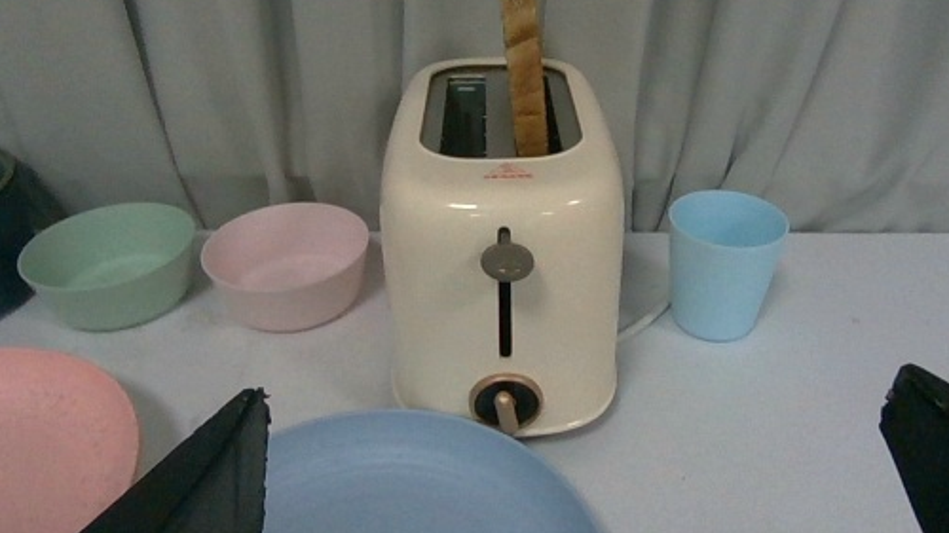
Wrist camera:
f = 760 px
If the gripper were moved 16 cm forward, would its fingertips stop short of the pink plate at (4, 446)? Return a boolean. True
If the goal is to move the gripper away from the pink plate at (4, 446), is the correct sideways direction left or right? Right
